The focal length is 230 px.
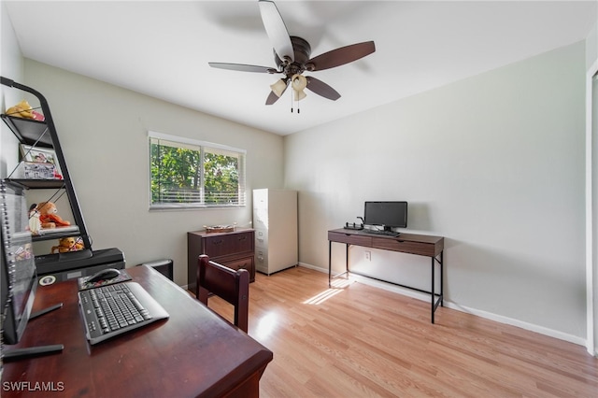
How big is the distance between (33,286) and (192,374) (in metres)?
0.91

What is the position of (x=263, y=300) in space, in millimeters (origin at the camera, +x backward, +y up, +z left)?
(-2688, -1201, 415)

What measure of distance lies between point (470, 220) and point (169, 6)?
317 centimetres

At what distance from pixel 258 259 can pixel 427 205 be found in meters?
2.57

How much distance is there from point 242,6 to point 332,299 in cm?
286

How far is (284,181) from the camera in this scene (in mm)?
4391

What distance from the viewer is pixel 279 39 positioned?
145 cm

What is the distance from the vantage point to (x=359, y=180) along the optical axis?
10.7ft

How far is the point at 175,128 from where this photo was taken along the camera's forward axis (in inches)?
116

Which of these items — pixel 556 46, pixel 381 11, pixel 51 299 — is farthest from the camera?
pixel 556 46

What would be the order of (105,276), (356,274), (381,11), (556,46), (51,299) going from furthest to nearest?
(356,274) > (556,46) > (381,11) > (105,276) > (51,299)

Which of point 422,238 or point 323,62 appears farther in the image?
point 422,238

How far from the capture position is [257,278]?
341cm

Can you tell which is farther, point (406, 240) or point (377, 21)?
point (406, 240)

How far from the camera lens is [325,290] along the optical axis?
2.98 metres

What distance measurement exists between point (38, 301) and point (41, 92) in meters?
2.11

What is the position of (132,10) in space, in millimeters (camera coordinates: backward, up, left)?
(-1536, 1275, 1130)

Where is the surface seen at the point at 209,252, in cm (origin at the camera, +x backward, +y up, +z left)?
(-288, -68, 113)

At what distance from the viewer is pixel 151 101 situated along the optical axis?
2754 mm

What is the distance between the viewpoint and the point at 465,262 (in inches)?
94.6

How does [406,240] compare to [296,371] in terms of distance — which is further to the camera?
[406,240]

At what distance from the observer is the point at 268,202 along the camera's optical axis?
3.55 meters

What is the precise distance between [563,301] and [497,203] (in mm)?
934
